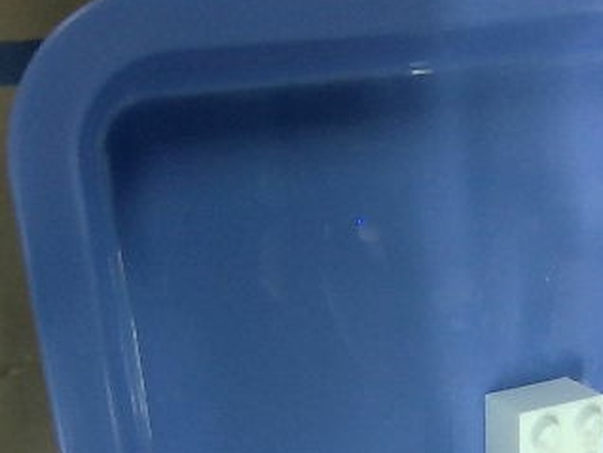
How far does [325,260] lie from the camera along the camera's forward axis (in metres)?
0.244

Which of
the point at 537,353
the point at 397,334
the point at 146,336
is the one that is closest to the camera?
the point at 146,336

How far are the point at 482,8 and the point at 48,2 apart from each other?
10.4cm

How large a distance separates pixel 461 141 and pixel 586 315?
0.248 feet

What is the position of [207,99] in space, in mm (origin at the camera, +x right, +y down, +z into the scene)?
(-24, -32, 225)

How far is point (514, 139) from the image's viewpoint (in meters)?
0.263

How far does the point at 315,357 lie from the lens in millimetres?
247

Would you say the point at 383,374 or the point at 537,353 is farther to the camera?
the point at 537,353

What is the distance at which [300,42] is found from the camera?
20.5 cm

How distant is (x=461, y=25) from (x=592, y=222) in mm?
92

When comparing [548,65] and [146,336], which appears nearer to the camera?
[146,336]

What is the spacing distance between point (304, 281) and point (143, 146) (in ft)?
0.188

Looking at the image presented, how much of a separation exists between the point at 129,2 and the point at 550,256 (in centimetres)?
15.3

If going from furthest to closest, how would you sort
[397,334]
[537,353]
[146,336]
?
[537,353] > [397,334] > [146,336]

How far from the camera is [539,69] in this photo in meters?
0.262

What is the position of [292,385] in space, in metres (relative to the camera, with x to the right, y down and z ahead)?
(-0.002, 0.045, 0.245)

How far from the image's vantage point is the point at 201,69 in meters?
0.211

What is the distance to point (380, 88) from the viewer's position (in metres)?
0.244

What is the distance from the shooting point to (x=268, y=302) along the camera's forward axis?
239 mm

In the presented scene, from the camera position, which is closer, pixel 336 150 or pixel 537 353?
pixel 336 150

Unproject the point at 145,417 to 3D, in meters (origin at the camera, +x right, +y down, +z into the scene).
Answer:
(-0.041, 0.050, 0.228)

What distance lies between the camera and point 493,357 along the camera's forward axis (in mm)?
270
